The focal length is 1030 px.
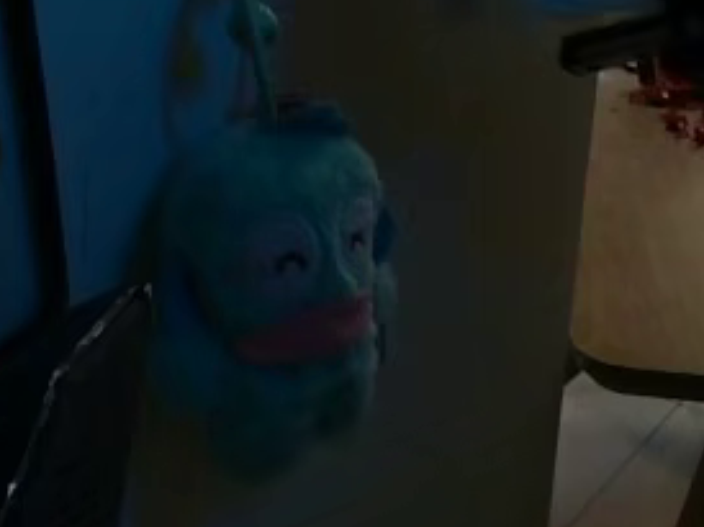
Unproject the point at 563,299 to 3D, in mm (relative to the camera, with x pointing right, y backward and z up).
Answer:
(110, -528, -18)

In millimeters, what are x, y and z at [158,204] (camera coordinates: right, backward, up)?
(-52, -274, 16)

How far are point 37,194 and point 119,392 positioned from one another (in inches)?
5.87

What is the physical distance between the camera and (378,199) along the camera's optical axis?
11.34 inches

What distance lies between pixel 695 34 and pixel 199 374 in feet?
0.623

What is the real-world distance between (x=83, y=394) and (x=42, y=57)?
15.9 centimetres

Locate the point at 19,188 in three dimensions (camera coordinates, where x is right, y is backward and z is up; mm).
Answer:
(-75, -232, 17)

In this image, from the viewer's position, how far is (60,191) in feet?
0.805

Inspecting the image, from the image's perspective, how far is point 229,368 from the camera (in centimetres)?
26.9

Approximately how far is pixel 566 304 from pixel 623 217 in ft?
0.676

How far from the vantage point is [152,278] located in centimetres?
26.8

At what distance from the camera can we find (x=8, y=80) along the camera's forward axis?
0.723ft

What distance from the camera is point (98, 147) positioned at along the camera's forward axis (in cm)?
25.2

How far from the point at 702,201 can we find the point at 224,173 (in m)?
0.566

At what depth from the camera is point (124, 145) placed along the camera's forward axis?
0.260m

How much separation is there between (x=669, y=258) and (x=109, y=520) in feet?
2.002

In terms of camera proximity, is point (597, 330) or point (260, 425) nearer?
point (260, 425)

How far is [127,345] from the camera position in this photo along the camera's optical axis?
10.3 cm

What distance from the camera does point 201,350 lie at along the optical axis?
0.876 ft
